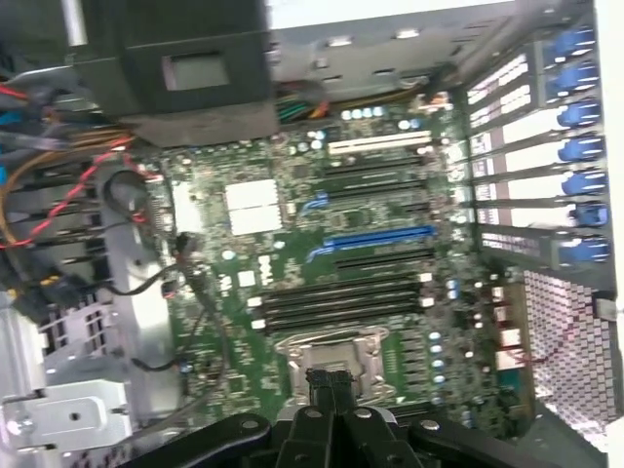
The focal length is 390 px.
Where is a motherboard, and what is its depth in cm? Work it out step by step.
Location: (338, 253)
Edge pixels: (217, 299), (481, 265)
Apparent size = sqrt((481 - 217)^2 + (299 - 265)^2) = 266 px
True size ≈ 24.3 cm
Depth = focal length * true size / apparent size = 390 * 24.3 / 266 = 35.6 cm
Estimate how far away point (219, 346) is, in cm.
34.9
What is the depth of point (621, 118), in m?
0.192
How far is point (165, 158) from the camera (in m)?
0.335
